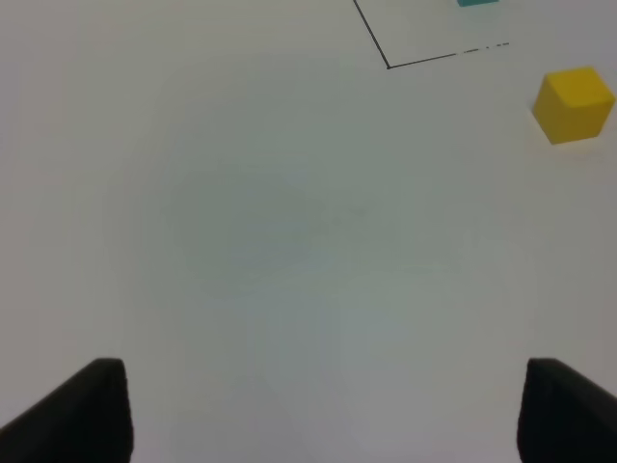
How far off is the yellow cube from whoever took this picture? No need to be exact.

The yellow cube lies at roughly 17 inches from the camera.

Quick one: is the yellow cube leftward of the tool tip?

Nope

